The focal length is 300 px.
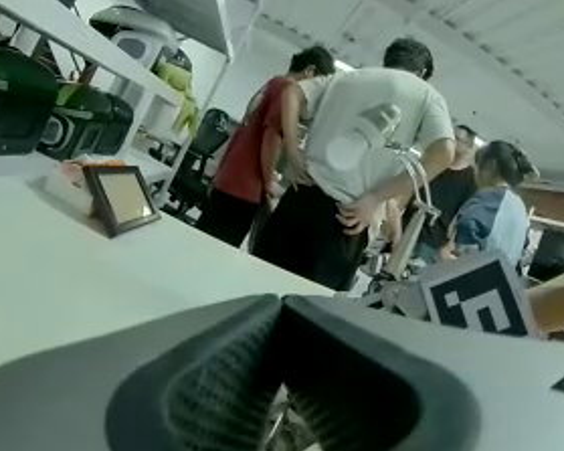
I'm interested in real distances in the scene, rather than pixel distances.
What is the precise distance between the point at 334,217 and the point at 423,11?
2.34 meters

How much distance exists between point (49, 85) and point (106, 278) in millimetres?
679

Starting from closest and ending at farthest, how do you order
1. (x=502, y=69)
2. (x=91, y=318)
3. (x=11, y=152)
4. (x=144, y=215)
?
1. (x=91, y=318)
2. (x=144, y=215)
3. (x=11, y=152)
4. (x=502, y=69)

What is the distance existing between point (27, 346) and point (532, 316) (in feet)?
1.12

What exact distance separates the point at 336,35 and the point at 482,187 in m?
3.25

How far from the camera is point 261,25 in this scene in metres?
3.80

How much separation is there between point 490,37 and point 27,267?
3356 mm

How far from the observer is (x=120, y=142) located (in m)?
1.30

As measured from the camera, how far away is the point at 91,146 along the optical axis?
1019 millimetres

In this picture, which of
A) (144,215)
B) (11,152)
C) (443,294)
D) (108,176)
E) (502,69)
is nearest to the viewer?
(443,294)

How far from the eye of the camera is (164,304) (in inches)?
13.84

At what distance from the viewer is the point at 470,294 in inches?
7.58

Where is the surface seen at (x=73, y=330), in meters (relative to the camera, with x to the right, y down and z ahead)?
(-0.175, 0.099, 0.238)

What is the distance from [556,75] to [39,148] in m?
3.86

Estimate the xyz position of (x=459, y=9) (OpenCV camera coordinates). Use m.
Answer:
(1.601, -1.781, 1.978)

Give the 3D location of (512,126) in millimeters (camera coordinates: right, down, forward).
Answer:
(3316, -1220, 3595)

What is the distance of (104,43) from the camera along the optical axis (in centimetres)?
47.9

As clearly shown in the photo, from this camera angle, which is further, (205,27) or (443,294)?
(205,27)

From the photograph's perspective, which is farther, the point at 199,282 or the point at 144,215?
the point at 144,215

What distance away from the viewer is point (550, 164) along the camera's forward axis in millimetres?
3739

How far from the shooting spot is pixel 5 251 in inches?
9.86

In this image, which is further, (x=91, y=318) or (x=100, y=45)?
(x=100, y=45)

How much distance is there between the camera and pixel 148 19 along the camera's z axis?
3.148 ft
